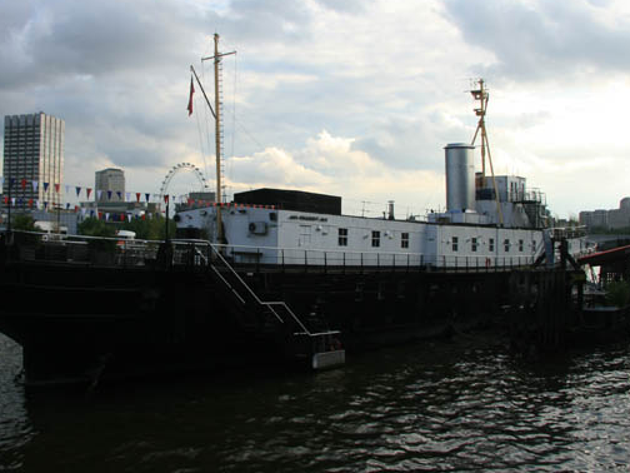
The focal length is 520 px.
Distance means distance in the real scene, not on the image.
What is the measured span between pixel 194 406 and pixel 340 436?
15.1ft

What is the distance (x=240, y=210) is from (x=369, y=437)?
1250cm

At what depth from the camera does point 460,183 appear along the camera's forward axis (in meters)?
37.3

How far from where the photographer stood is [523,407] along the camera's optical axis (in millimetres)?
16863

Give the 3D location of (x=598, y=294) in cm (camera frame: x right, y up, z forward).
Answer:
(1766, -360, 3383)

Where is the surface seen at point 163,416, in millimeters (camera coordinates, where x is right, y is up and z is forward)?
(-4265, -5013, 14747)

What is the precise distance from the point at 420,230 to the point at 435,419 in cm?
1582

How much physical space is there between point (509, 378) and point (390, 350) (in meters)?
5.43

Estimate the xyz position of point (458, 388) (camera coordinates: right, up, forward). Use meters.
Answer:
(4.90, -5.21, 18.55)

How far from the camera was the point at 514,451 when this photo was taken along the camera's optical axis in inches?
527

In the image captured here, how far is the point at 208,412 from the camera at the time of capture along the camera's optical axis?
1518cm

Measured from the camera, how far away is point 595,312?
91.5ft

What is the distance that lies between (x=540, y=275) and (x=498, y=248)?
30.8 ft

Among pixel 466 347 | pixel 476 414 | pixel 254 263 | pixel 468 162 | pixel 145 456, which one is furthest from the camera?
pixel 468 162

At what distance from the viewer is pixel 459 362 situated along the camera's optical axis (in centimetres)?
2237

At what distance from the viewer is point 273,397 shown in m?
16.7

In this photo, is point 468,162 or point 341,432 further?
point 468,162

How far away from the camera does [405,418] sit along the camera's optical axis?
15.4 m

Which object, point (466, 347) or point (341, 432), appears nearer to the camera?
point (341, 432)

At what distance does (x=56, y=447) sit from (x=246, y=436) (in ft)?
15.1

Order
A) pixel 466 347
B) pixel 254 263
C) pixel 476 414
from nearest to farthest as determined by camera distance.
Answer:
pixel 476 414 → pixel 254 263 → pixel 466 347

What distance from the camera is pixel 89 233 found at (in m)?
77.0

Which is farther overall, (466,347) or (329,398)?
(466,347)
